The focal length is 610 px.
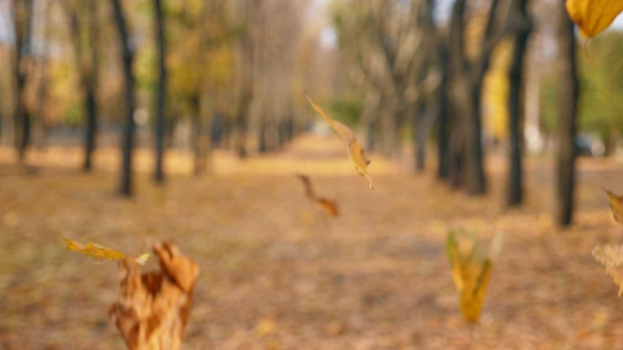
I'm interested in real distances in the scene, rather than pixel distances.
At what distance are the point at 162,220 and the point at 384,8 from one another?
1588 cm

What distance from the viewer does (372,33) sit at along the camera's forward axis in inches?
946

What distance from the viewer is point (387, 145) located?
27.4 m

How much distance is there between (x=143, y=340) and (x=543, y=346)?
333 cm

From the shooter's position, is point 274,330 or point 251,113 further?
point 251,113

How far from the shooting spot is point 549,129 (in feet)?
137

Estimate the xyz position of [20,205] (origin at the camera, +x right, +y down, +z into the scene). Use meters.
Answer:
(-4.91, 0.52, 10.37)

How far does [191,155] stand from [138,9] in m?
13.3

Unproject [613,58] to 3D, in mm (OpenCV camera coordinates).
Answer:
(9869, -3798, 20031)

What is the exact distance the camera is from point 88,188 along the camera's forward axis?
13742 millimetres

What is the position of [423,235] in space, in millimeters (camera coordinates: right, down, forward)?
(1659, 898, 9055)

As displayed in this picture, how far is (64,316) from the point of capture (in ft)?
15.6

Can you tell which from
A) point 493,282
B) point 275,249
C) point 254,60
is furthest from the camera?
point 254,60

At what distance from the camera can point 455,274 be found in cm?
221

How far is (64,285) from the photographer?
5660 mm

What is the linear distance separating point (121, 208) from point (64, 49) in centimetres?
1765

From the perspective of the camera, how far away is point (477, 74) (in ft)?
41.0

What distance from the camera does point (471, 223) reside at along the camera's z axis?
1010 cm

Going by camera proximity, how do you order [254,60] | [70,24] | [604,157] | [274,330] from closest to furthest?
[274,330] < [70,24] < [254,60] < [604,157]

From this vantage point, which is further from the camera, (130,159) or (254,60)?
(254,60)

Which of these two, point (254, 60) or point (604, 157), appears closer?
point (254, 60)

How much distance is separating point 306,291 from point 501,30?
7.06 meters

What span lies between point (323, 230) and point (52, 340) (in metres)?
5.63
